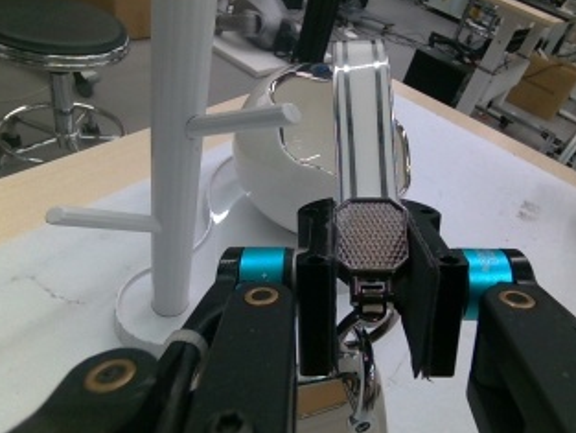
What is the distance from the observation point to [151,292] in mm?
227

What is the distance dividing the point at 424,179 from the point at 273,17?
207.4cm

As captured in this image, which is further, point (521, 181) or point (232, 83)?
point (232, 83)

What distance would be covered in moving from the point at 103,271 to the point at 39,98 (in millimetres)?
1503

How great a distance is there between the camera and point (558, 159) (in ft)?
6.32

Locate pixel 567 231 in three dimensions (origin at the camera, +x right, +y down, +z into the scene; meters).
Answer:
(0.321, 0.017, 0.428)

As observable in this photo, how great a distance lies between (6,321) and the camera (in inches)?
8.91

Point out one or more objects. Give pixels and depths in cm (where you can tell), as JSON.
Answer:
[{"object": "mesh strap", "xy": [374, 244]}, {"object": "peg", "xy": [241, 118], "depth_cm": 13.3}]

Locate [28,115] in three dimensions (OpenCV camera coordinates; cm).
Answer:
(-79.6, -31.3, 130.6)

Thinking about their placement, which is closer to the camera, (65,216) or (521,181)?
(65,216)

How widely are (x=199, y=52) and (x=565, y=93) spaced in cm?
332.9

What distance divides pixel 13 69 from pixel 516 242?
1.82 metres

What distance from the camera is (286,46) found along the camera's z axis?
2.30 meters

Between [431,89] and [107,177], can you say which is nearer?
[107,177]

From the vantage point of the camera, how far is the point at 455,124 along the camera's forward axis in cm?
62.5

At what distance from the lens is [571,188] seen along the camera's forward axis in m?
0.52

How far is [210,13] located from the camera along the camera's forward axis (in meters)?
0.14

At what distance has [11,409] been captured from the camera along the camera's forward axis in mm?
197
